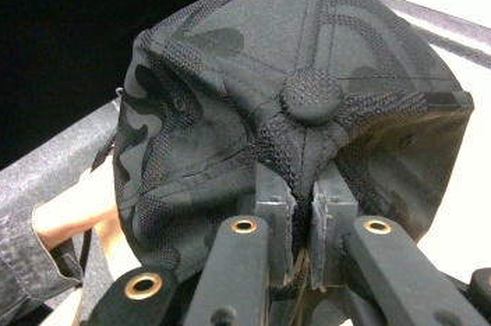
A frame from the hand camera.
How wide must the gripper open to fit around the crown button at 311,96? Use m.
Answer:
0.02
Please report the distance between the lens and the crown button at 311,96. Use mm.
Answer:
101
